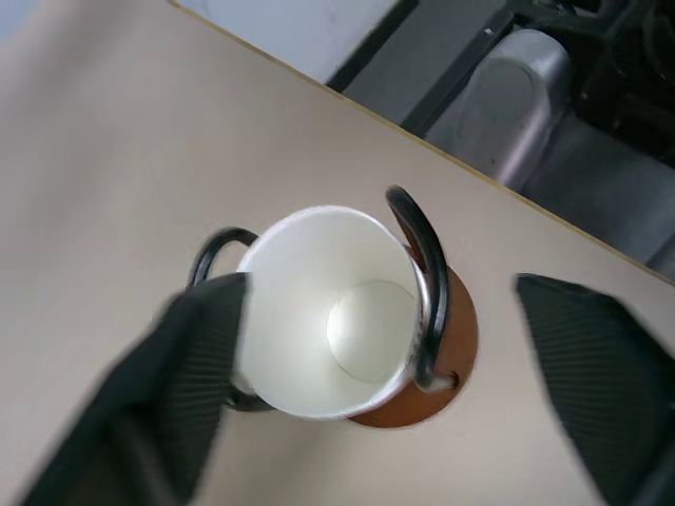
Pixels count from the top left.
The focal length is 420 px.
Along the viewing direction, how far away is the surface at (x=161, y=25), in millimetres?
Around 364mm.
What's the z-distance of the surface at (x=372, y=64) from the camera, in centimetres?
I'd say 96.0cm.
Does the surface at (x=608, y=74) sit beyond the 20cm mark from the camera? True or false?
true
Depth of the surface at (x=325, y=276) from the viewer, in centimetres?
I'd say 22.0cm.
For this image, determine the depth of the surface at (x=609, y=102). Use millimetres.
Roughly 323mm from the viewpoint.
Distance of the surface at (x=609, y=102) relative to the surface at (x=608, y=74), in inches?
Around 1.1in, point to point.
